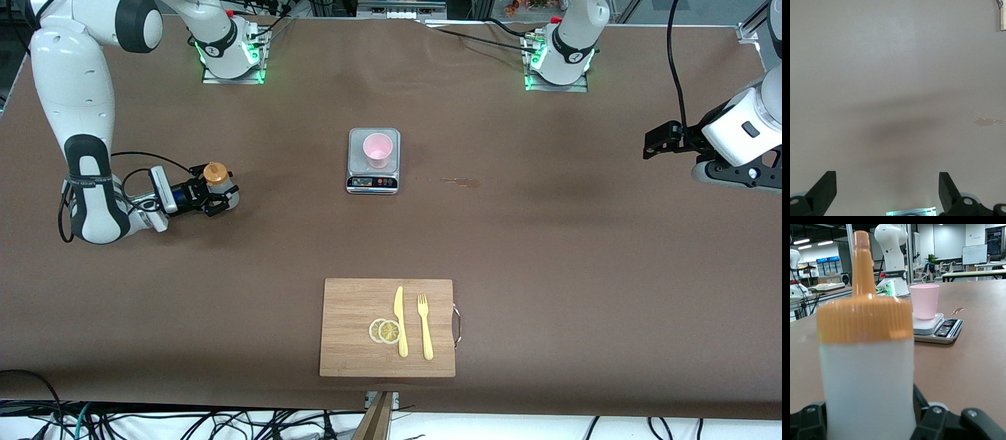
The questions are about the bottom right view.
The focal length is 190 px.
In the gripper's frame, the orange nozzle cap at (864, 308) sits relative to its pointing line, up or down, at 7.4 cm up.
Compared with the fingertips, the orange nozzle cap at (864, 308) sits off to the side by 0.4 cm left.
